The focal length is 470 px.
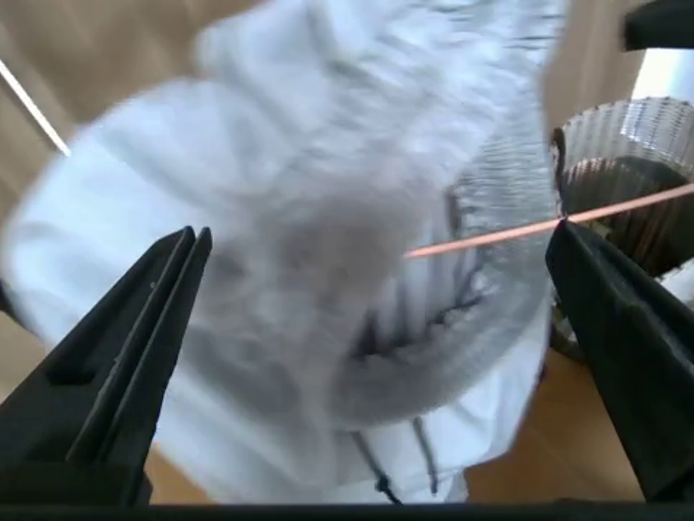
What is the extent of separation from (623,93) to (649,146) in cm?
34.8

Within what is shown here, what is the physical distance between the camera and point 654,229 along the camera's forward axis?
45.41 inches

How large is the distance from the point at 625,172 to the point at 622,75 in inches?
13.66

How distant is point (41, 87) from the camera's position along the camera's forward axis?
2.172 feet

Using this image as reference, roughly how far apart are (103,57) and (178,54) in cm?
10.8

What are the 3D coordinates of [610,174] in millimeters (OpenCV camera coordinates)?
(619, -202, 1098)

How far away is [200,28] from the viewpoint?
715 millimetres

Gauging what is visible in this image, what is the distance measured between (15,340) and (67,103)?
51.7 cm

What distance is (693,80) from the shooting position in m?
1.211

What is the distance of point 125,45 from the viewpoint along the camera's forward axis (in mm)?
686

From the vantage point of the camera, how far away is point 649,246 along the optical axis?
3.865 feet

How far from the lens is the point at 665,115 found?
3.318ft

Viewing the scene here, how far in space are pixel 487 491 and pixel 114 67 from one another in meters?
1.047

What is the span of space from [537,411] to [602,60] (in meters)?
0.892

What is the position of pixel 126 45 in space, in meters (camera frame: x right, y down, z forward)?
(-0.326, -0.318, 0.686)

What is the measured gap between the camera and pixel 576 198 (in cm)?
111.4

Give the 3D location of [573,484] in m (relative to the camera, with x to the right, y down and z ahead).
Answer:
(0.467, 0.461, 0.965)

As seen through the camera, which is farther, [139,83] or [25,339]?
[25,339]

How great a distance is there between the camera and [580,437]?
3.345 feet
